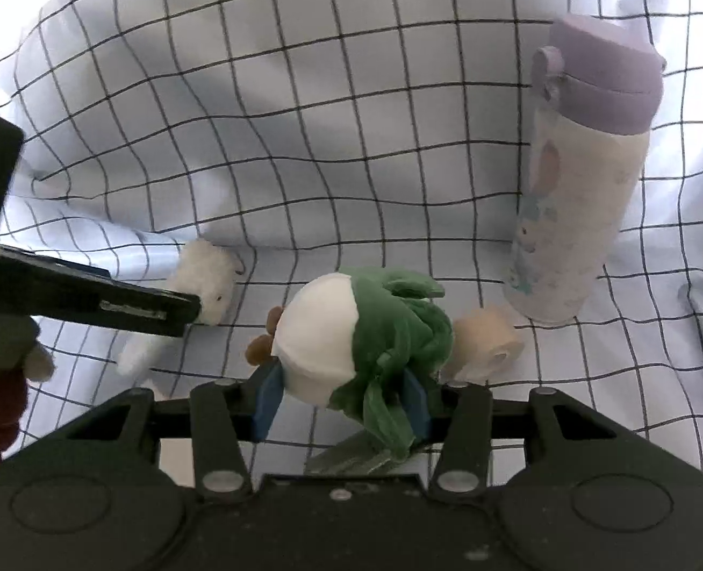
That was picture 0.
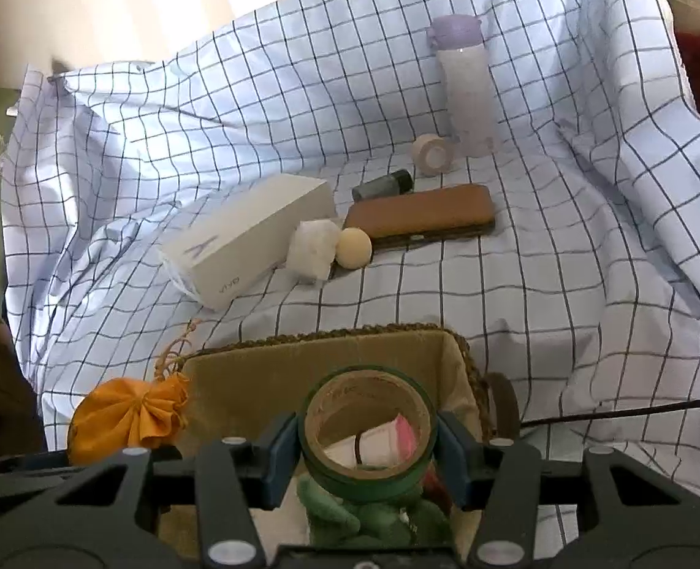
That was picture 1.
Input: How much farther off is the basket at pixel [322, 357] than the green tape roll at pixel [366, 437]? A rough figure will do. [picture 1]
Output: 56 mm
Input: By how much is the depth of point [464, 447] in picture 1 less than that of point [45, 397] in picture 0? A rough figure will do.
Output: 155 mm
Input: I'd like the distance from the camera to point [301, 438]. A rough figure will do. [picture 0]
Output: 227 mm
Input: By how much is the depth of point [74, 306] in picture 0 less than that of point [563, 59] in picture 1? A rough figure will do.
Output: 367 mm
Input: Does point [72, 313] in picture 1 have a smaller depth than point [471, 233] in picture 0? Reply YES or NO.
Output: NO
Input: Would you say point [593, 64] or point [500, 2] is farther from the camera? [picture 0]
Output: point [500, 2]
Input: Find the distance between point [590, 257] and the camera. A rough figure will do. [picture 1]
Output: 345 mm
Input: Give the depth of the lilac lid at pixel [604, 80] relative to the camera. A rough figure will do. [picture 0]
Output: 112 mm
